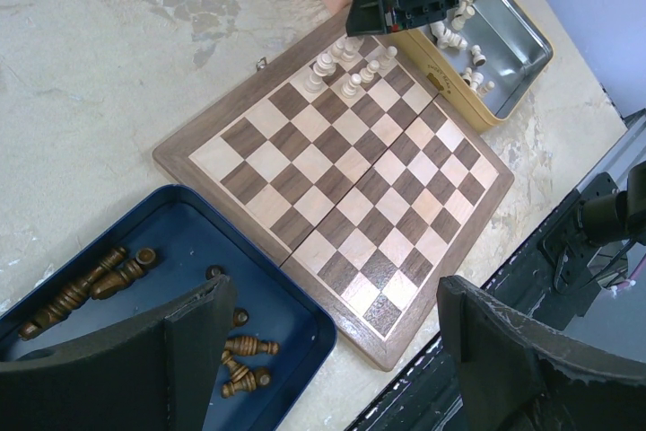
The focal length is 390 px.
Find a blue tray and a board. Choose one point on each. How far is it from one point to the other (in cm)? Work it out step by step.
Blue tray: pixel (174, 224), depth ≈ 33.0 cm
Board: pixel (353, 181), depth ≈ 38.6 cm
Difference across the image ≈ 15.9 cm
Depth difference = 38.6 - 33.0 = 5.6 cm
Total distance = √(difference across the image² + depth difference²) = √(15.9² + 5.6²) = 16.9 cm
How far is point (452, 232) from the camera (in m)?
0.424
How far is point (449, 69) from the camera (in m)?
0.436
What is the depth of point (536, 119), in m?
0.562
